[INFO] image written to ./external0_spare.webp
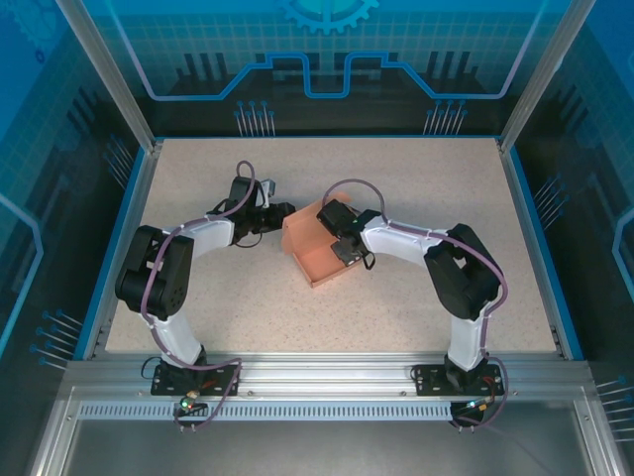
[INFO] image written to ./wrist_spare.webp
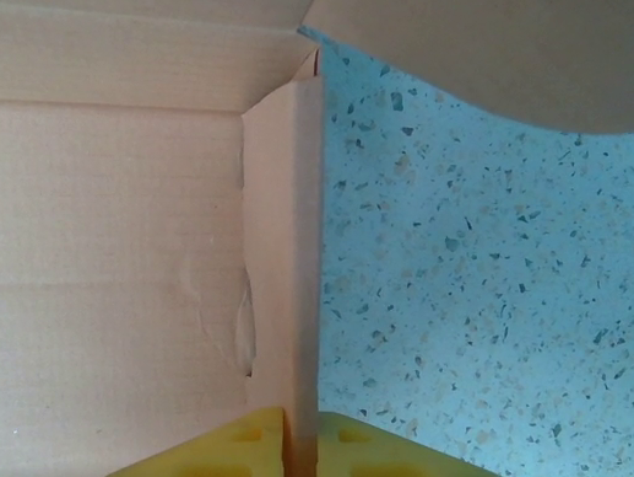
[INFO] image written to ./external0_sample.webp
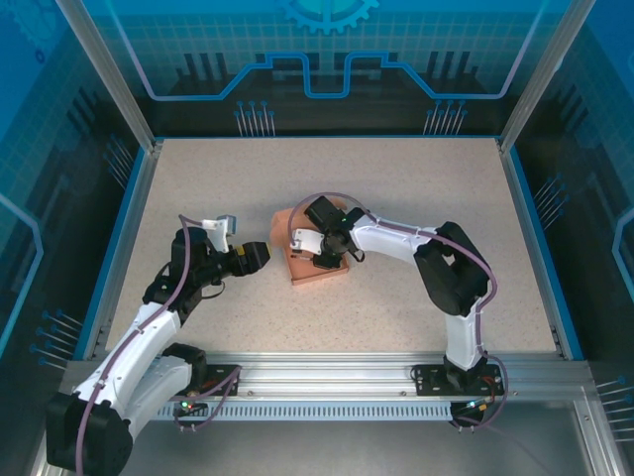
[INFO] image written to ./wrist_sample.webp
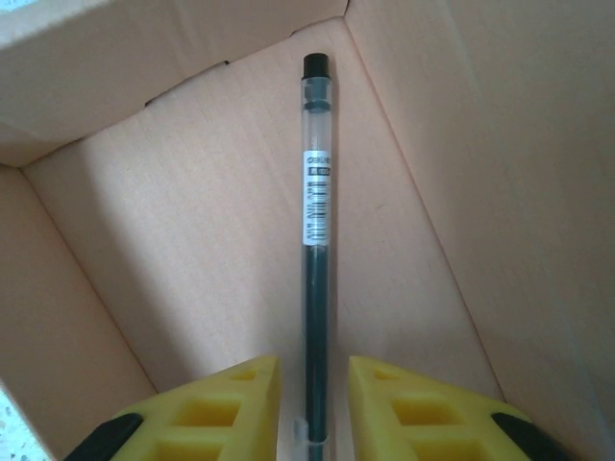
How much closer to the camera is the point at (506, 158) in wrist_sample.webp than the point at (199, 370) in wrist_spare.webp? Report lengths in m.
0.04m
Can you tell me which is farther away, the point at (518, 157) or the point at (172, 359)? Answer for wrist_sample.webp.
The point at (172, 359)
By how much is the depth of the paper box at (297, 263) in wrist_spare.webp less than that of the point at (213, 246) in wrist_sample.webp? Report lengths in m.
0.03m
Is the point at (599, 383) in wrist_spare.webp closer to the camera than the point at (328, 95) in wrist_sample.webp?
No
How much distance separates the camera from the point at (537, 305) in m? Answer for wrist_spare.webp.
0.14m
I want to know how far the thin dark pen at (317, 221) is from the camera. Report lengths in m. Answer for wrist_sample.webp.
0.11m
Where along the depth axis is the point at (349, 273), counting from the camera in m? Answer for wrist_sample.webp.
0.12m
